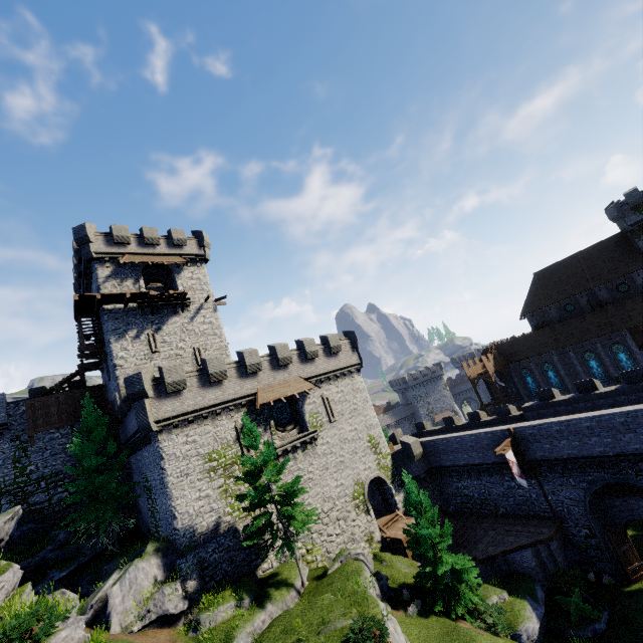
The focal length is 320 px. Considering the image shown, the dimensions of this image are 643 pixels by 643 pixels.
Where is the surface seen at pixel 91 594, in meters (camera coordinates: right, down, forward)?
(-13.53, 16.08, 18.95)

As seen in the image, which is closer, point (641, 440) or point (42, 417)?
point (641, 440)

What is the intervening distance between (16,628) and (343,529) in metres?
20.4

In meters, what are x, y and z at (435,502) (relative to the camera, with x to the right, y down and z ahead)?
(10.40, 16.54, 29.33)

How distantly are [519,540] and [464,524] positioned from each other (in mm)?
5316

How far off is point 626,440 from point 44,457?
4360 centimetres

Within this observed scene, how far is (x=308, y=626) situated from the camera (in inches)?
620

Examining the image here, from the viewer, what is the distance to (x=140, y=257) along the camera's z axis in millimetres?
29938

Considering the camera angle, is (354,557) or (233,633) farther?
(354,557)

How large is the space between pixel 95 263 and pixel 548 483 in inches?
1623

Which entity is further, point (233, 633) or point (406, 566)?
point (406, 566)

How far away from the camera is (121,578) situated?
1775 centimetres

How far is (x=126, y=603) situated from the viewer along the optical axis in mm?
16969

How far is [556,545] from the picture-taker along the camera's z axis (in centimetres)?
2322

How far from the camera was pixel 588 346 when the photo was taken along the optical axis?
41500 mm

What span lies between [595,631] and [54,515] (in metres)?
38.2

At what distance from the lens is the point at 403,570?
23344 millimetres

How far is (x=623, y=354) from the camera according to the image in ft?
128

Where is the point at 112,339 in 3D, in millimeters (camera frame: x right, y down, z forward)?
(-17307, 1453, 26562)

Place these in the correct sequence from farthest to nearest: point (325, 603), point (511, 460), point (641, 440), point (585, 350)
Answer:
point (585, 350) → point (511, 460) → point (641, 440) → point (325, 603)

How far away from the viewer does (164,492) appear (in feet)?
66.5

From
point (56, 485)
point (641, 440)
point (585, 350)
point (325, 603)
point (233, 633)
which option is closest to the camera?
point (233, 633)

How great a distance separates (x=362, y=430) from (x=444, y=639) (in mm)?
15651
